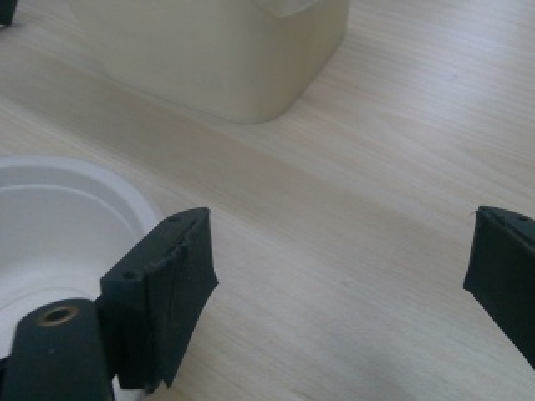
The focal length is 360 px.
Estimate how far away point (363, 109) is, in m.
0.232
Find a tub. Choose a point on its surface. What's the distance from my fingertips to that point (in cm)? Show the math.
Where the fingertips would meet: at (335, 221), depth ≈ 11.2 cm
Tub: at (221, 50), depth ≈ 18.2 cm
Forward = object depth - fingertip depth = 18.2 - 11.2 = 7.0 cm
Right of the fingertips ≈ -5.2 cm
Down from the fingertips ≈ -8.2 cm
Straight-line distance = √(forward² + right² + down²) = √(7.0² + (-5.2)² + (-8.2)²) = 12.0 cm
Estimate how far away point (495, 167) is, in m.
0.206
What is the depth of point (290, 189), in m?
0.194
